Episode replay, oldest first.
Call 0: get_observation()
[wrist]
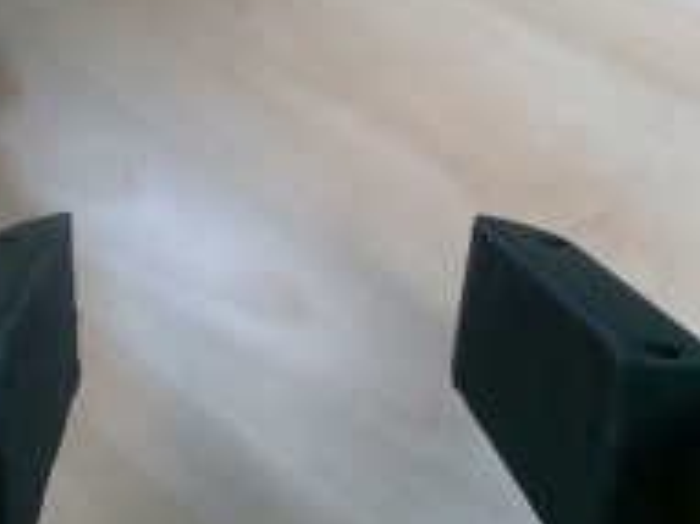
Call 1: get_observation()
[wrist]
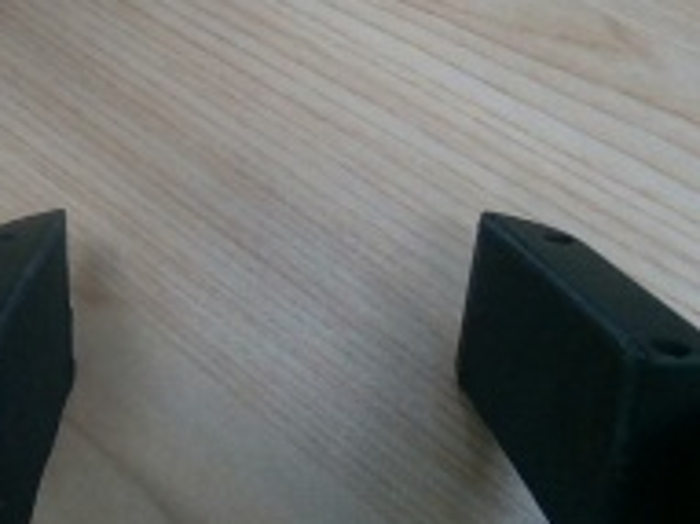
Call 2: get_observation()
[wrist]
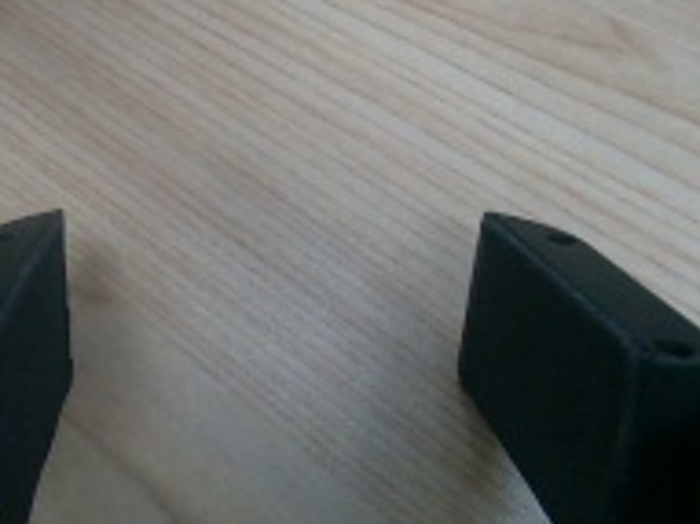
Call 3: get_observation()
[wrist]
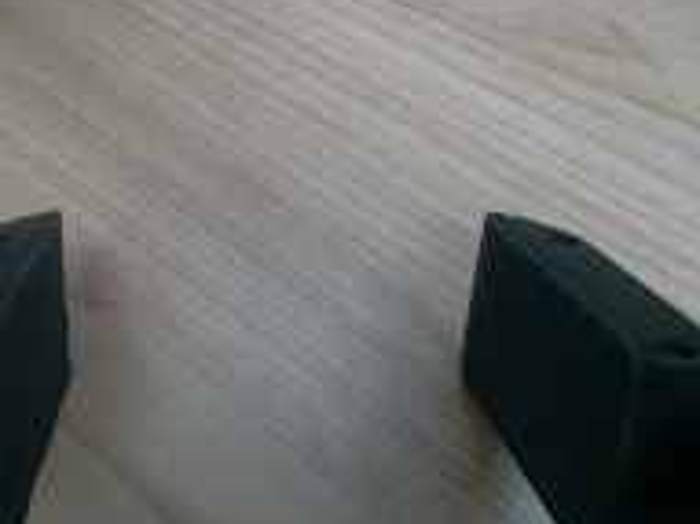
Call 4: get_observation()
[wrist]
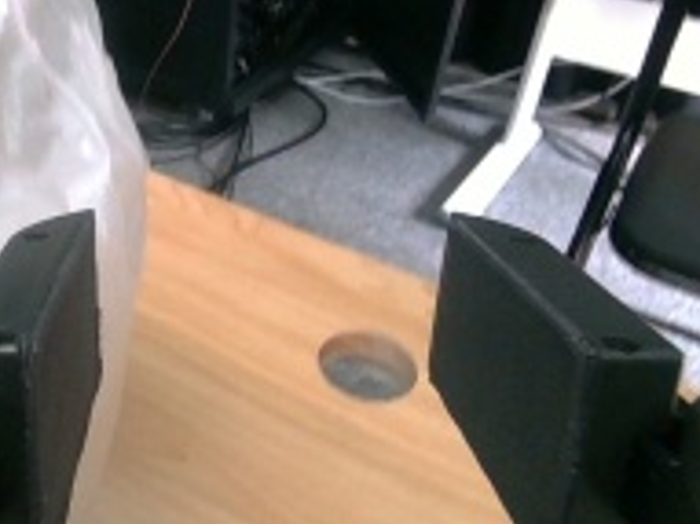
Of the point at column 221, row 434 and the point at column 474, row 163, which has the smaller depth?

The point at column 221, row 434 is in front.

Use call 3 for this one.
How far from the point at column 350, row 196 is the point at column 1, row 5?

approx 72 mm

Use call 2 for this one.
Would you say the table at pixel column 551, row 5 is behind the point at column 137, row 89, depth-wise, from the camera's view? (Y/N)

Y.

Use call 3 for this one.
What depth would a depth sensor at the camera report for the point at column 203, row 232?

118 mm, roughly.

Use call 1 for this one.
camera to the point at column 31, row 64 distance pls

It's about 128 mm away.

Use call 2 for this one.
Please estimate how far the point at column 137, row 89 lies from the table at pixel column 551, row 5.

Around 76 mm.

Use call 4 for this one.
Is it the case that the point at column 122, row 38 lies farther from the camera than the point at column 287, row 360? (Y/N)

Y.

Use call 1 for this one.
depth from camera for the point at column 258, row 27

Its depth is about 139 mm.

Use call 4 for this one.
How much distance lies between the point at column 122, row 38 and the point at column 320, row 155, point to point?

The distance is about 512 mm.

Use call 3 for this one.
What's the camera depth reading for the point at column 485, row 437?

Maybe 110 mm.

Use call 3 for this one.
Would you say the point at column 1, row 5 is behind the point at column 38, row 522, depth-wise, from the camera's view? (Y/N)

Y.

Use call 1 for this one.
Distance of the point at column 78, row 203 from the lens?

117 mm or so.

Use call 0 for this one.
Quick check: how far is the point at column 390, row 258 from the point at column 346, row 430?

About 41 mm, straight-line.

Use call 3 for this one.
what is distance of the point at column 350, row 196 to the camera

I'd estimate 125 mm.

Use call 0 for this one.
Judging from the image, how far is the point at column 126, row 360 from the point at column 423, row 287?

It comes to 65 mm.

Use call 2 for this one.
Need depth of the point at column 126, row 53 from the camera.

About 132 mm.

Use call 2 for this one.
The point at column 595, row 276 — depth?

Approximately 84 mm.

